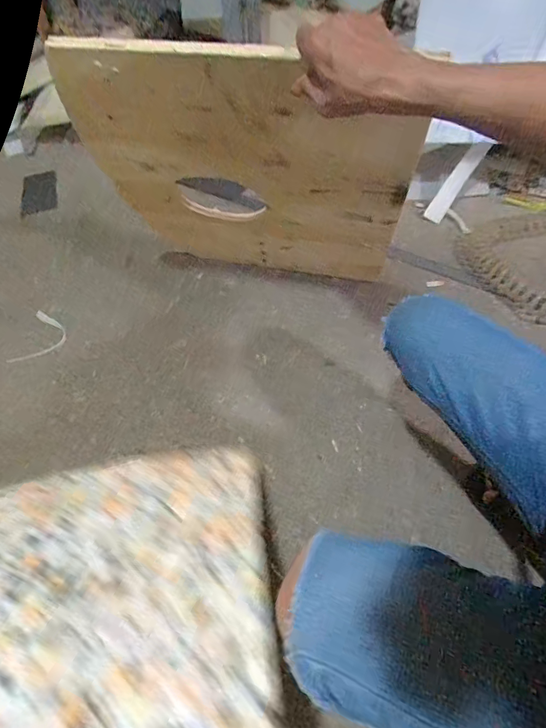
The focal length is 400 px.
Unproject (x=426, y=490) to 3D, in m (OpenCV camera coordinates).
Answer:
(0.279, 0.230, 0.732)

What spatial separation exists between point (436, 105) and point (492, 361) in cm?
30.1

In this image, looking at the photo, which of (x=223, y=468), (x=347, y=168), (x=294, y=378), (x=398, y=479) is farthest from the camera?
(x=294, y=378)

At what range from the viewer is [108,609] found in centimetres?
46.0

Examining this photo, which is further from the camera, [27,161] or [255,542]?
[27,161]

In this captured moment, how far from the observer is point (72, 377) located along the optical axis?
87.5cm

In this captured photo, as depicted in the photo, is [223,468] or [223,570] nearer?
[223,570]

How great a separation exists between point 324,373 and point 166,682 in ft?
1.941

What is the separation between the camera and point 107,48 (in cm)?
45.9

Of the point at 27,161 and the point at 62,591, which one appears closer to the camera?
the point at 62,591

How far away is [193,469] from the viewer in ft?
2.144

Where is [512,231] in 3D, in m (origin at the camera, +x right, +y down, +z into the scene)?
(0.625, -0.346, 1.048)

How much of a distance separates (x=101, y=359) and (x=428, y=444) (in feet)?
2.319

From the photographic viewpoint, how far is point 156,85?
1.654ft

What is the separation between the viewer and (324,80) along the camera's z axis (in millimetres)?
399

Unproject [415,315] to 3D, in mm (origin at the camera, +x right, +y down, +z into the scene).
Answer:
(197, -68, 557)

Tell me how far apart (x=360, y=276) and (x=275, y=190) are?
0.341 meters

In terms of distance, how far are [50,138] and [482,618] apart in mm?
1606

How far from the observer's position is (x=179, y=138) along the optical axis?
1.963 ft

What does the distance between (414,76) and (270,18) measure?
1.002m

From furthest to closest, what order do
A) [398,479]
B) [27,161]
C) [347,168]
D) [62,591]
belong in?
[27,161] → [398,479] → [347,168] → [62,591]

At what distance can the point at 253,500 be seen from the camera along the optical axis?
24.08 inches

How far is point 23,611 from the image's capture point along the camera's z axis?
0.474 m
